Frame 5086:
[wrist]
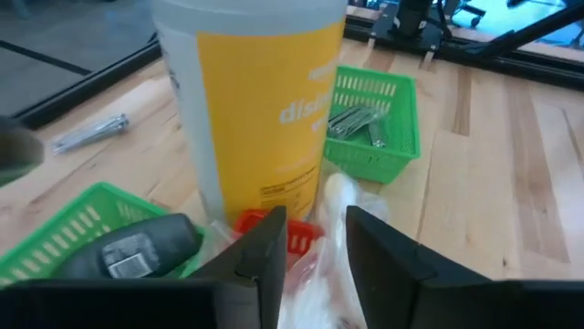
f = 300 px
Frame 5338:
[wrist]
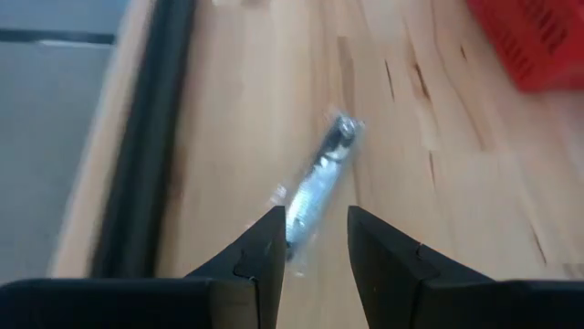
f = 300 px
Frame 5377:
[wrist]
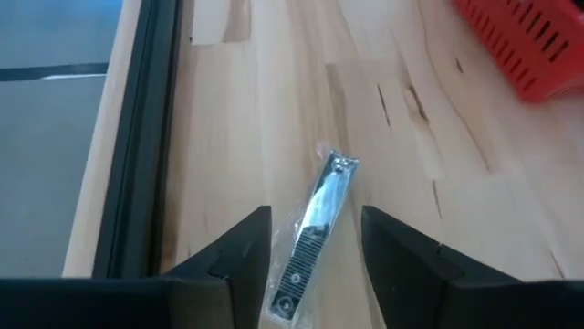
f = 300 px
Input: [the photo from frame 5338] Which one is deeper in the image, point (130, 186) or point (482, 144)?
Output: point (482, 144)
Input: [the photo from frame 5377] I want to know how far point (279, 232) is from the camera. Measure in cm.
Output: 14.3 centimeters
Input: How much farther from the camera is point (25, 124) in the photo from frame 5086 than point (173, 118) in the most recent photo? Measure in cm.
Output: 17.2 centimeters
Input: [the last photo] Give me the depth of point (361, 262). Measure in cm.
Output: 13.9 centimeters
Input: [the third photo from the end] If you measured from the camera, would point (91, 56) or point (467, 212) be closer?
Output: point (467, 212)
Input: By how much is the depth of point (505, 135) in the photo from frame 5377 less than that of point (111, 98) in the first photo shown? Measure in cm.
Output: 24.1 centimeters
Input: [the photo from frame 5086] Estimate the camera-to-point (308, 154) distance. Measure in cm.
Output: 20.5 centimeters
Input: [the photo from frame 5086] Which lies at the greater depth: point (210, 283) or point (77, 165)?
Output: point (77, 165)
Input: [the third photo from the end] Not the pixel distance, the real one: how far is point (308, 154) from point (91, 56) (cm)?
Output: 270.9 centimeters
